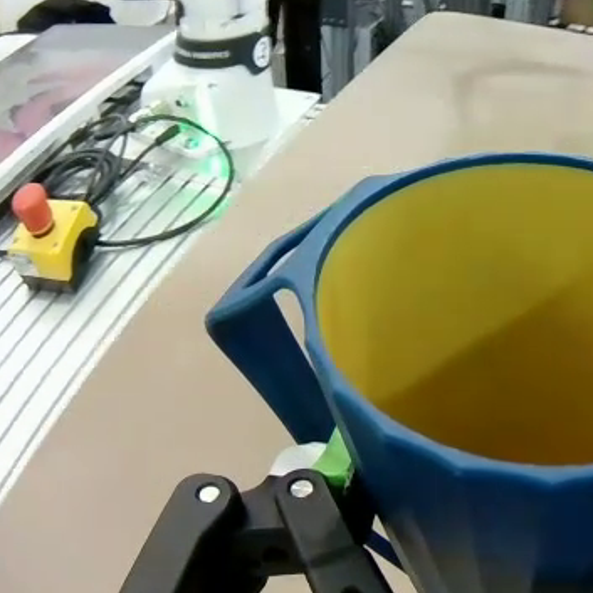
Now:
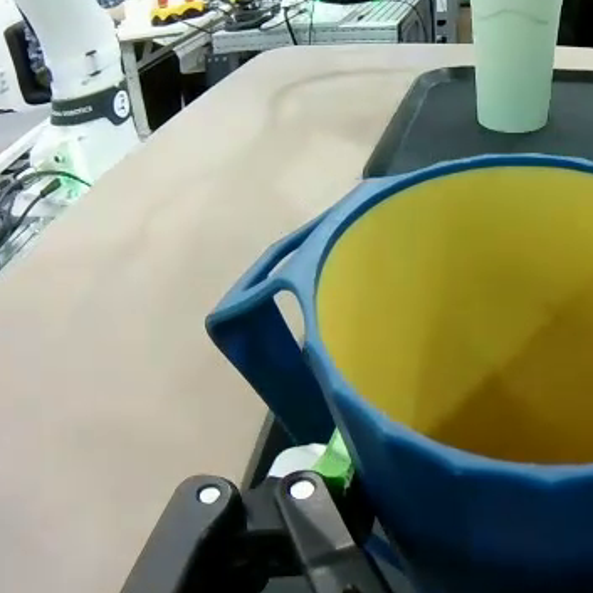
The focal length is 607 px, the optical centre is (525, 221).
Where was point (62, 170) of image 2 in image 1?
[184, 117]
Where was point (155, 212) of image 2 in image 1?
hidden
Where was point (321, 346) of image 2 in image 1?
on the gripper
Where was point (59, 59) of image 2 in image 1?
out of view
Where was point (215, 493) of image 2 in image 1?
on the gripper
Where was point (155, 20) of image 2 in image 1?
out of view
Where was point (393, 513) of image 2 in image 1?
on the gripper
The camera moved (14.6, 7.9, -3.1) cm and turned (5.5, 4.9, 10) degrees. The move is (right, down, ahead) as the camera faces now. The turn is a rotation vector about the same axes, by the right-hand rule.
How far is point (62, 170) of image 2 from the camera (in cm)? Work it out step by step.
Same point in image 1: (184, 117)
Lens distortion: too large to triangulate
Depth: about 64.8 cm
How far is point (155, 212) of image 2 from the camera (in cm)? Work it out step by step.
Same point in image 1: hidden, so can't triangulate
Depth: about 41.9 cm
